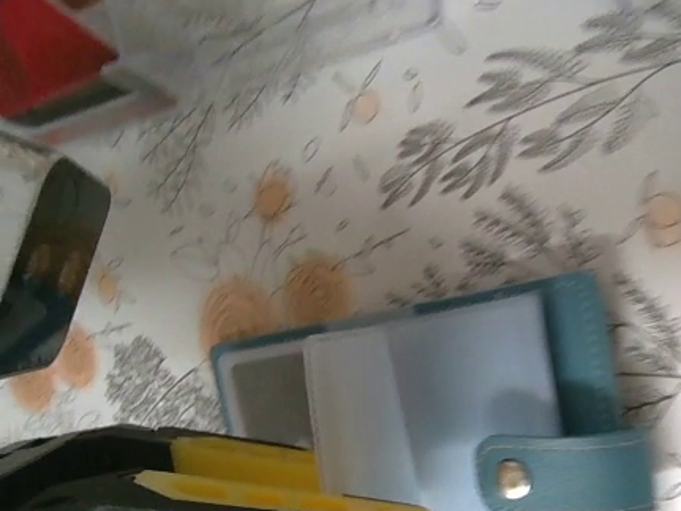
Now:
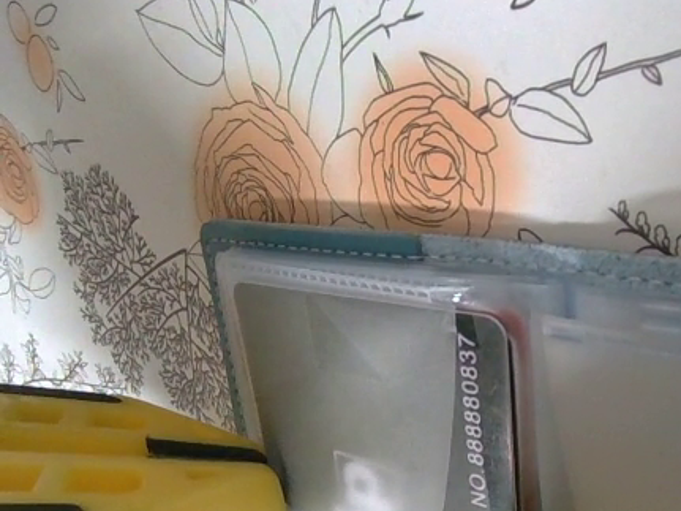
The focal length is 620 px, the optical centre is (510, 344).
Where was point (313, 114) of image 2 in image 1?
[262, 284]
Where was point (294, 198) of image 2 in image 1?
[256, 323]
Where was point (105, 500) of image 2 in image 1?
moved
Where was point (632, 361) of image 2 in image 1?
[394, 343]
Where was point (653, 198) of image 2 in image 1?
[397, 287]
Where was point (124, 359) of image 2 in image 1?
hidden
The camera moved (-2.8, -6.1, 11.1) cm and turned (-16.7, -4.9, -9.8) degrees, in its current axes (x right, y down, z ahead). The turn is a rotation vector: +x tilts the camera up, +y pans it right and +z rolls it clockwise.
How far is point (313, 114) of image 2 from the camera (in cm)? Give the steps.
In image 1: (262, 284)
Lens distortion: small
Without the rotation = (262, 284) rotated by (16.7, 4.9, 9.8) degrees = (334, 56)
Parallax in y = 56 − 114 = -58 px
Pixels from centre = 56 − 344 = -288 px
Depth = (focal length × move down − pixels from centre × move ahead) / parallax = (620 × (-6.1) − (-288) × 11.1) / (-58) = (-3782 − (-3196.8)) / (-58) = -585.2 / (-58) = 10.1 cm
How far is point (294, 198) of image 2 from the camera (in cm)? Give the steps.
In image 1: (256, 323)
Lens distortion: small
Without the rotation = (256, 323) rotated by (16.7, 4.9, 9.8) degrees = (325, 98)
Parallax in y = 98 − 198 = -100 px
Pixels from centre = 98 − 344 = -246 px
Depth = (focal length × move down − pixels from centre × move ahead) / parallax = (620 × (-6.1) − (-246) × 11.1) / (-100) = (-3782 − (-2730.6)) / (-100) = -1051.4 / (-100) = 10.5 cm
